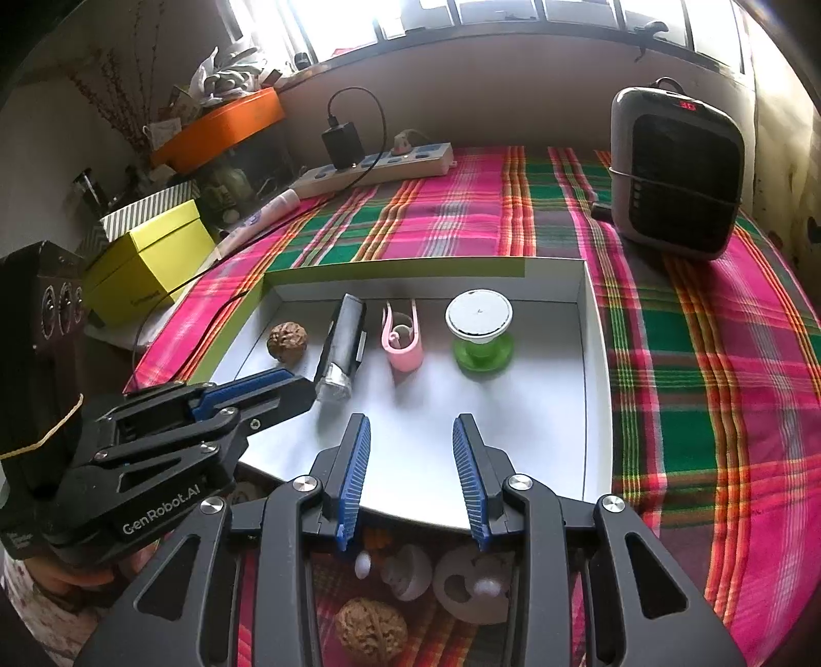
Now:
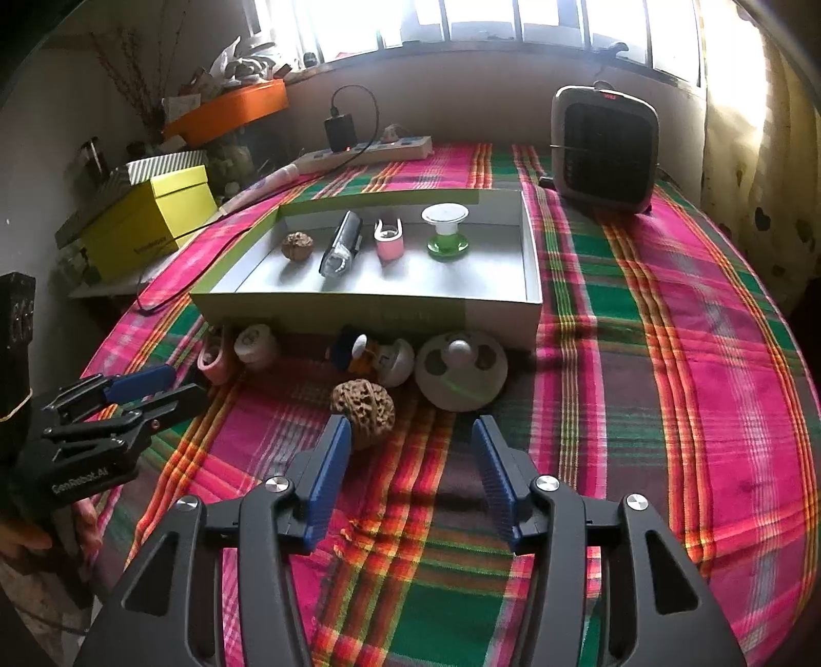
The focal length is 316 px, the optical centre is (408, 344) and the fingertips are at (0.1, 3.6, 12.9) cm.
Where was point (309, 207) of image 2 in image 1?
[300, 275]
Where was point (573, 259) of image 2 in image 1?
[646, 362]
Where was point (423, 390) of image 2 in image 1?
[442, 602]
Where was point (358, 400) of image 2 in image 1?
[363, 637]
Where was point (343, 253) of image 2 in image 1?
[338, 381]
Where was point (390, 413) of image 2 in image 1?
[402, 639]
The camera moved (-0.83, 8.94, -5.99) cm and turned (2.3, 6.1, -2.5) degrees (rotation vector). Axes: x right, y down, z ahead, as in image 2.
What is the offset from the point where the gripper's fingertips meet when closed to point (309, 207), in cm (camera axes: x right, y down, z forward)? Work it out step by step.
Same point in image 1: (300, 275)
Lens distortion: too large to triangulate
Estimated depth ≈ 28.5 cm
Right of the camera ≈ -9.9 cm
Down from the camera ≈ -13.8 cm
Offset = (right, down, depth) − fingertips = (-9.9, -13.8, 28.5) − (0.1, 3.6, 12.9) = (-10.0, -17.4, 15.6) cm
Between the fingers? no
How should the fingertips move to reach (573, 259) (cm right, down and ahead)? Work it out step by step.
Same point in image 1: (646, 362)
Lens distortion: too large to triangulate
Estimated depth ≈ 21.8 cm
Right of the camera ≈ 13.1 cm
Down from the camera ≈ -6.7 cm
Offset = (right, down, depth) − fingertips = (13.1, -6.7, 21.8) − (0.1, 3.6, 12.9) = (13.0, -10.3, 8.9) cm
Between the fingers? no
